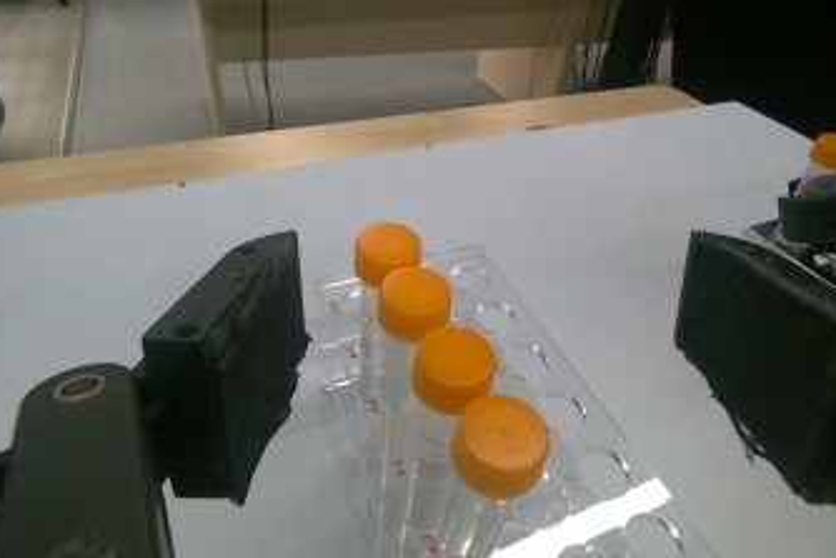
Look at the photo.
Please work out how wide the orange cap near column 499, row 446 is. Report lengths in centimetres. Answer: Around 1.9cm across.
Where along the depth axis is the orange cap near column 499, row 446, counting from the camera? Report lengths in centimetres. Answer: It's roughly 11.8cm from the lens.
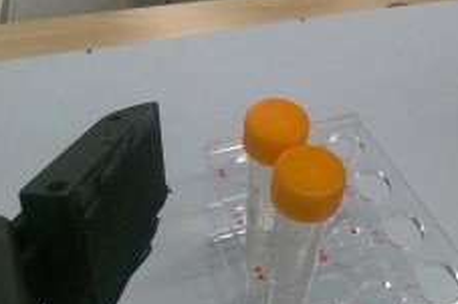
Where along the depth axis is the orange cap near column 309, row 178, counting from the camera? Report lengths in centimetres. Answer: It's roughly 12.1cm from the lens.
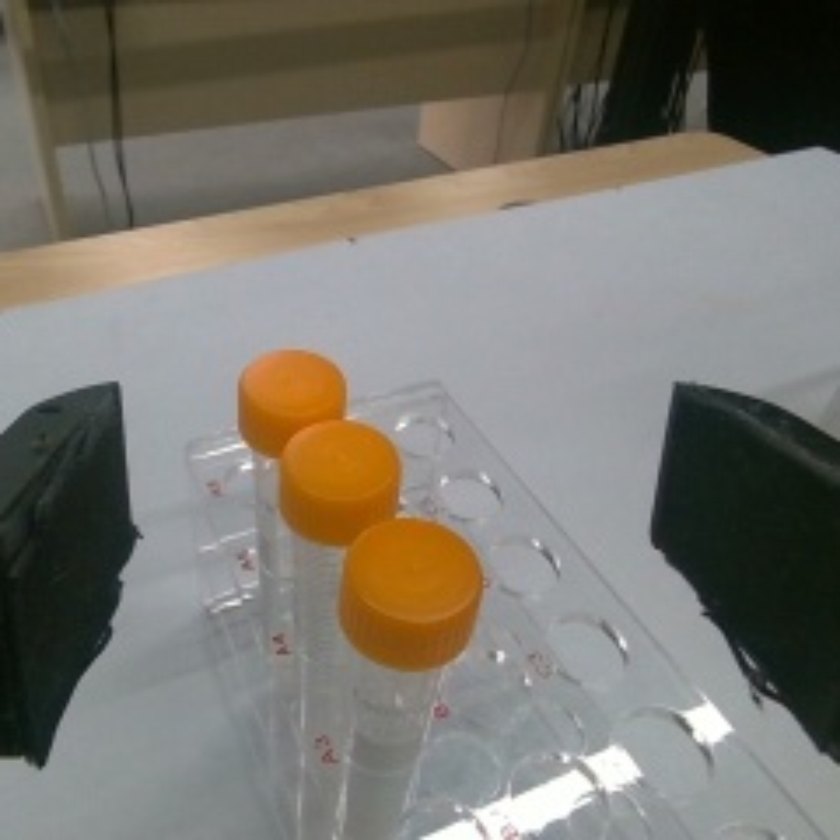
Where along the depth axis is the orange cap near column 411, row 579, counting from the camera? Report lengths in centimetres. Answer: It's roughly 11.0cm from the lens.
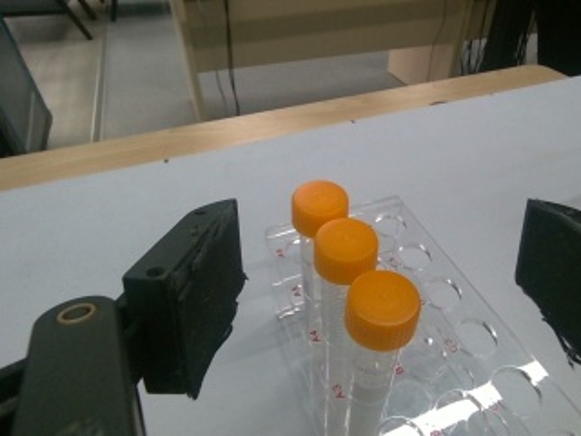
Where along the depth axis is the orange cap near column 384, row 295, counting from the camera? Report lengths in centimetres. Answer: It's roughly 11.0cm from the lens.
